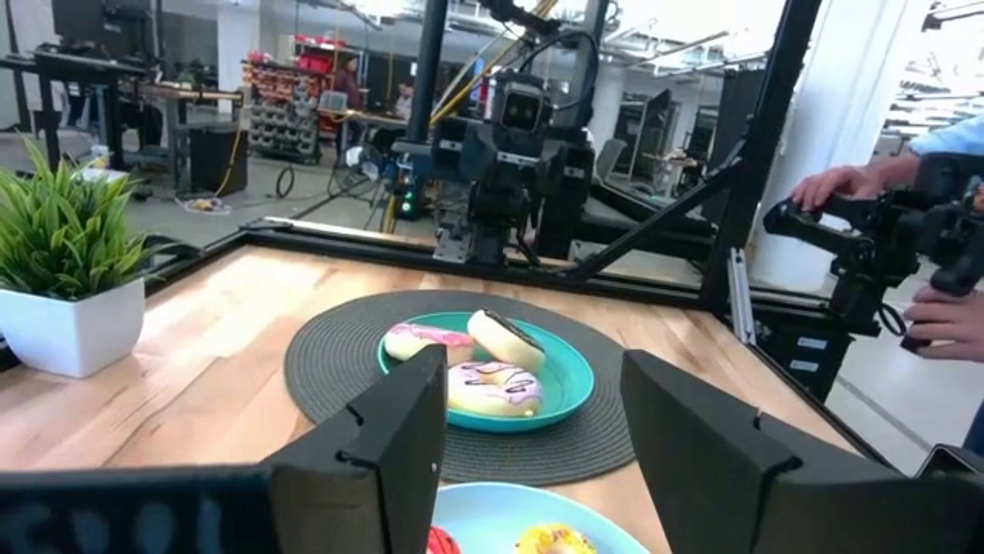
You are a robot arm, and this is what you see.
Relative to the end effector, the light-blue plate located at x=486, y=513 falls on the left.
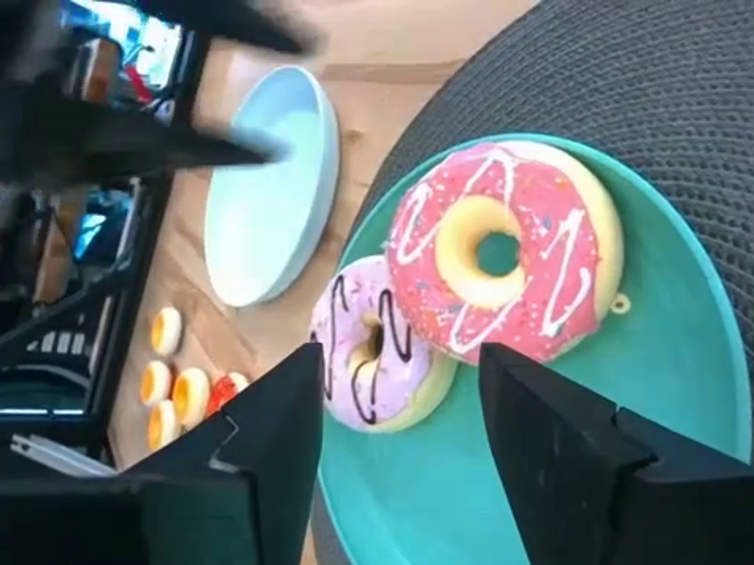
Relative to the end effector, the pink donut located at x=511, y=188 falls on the right.
